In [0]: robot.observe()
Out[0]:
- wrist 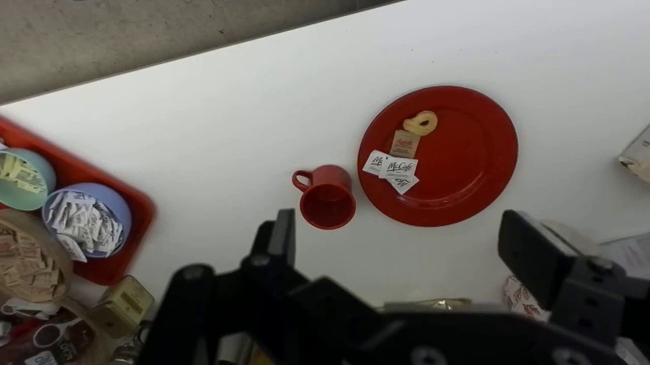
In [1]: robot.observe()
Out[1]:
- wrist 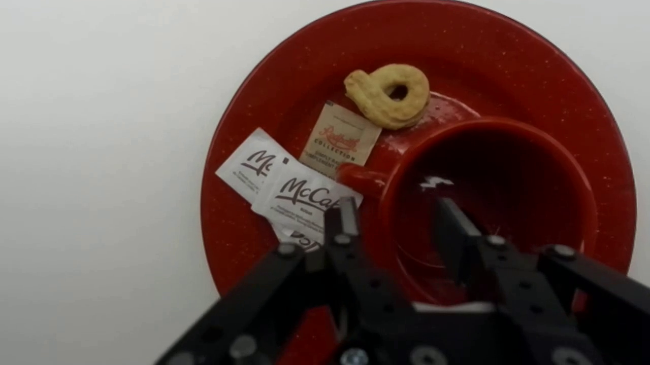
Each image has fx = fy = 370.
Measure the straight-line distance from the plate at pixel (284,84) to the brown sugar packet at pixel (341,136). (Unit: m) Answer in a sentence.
The direct distance between the plate at pixel (284,84) and the brown sugar packet at pixel (341,136) works out to 0.051 meters.
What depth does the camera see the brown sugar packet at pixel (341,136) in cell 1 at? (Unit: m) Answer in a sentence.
The brown sugar packet at pixel (341,136) in cell 1 sits 0.246 meters from the camera.
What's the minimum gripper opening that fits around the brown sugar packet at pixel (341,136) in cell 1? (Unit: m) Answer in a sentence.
To grasp the brown sugar packet at pixel (341,136) in cell 1, the gripper must open about 0.041 meters.
